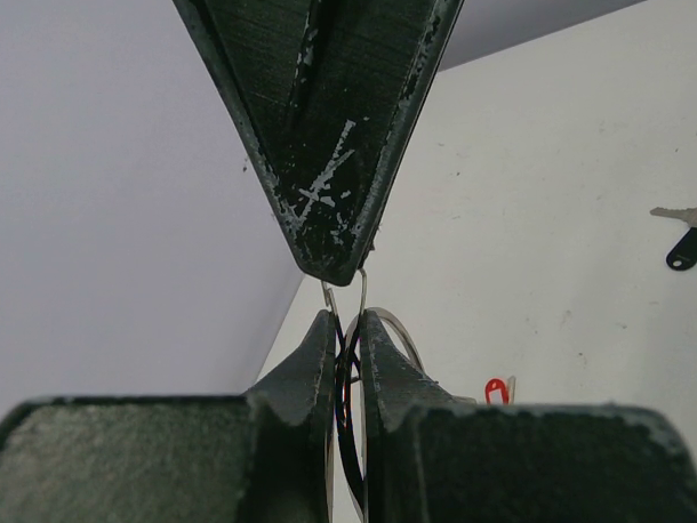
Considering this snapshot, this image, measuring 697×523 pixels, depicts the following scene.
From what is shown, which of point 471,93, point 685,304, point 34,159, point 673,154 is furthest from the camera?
point 471,93

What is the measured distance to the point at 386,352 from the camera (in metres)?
0.106

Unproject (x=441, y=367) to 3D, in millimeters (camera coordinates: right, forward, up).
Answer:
(103, 491, -116)

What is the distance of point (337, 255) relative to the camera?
101 millimetres

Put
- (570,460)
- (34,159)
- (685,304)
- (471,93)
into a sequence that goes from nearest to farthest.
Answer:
(570,460)
(685,304)
(34,159)
(471,93)

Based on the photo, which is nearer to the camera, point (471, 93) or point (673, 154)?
point (673, 154)

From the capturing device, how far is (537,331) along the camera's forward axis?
0.430m

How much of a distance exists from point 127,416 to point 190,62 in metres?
0.743

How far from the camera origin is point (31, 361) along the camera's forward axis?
575 mm

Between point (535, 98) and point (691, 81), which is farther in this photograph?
point (535, 98)

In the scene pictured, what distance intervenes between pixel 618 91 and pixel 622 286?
0.781 ft

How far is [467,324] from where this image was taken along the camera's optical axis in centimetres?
49.2

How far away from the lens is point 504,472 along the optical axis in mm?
32

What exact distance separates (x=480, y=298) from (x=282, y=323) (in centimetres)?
37.9

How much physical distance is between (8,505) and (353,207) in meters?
0.076

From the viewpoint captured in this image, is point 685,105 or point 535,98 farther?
point 535,98

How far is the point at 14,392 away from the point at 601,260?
0.700 meters

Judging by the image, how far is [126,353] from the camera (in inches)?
25.25

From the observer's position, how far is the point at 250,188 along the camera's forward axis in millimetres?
741

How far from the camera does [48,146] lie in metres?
0.575

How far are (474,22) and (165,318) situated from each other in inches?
26.51

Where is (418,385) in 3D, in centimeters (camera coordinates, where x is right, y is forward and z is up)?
(1.4, 8.6, -2.4)

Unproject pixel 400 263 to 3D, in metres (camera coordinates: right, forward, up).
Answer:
(0.072, 0.618, -0.002)
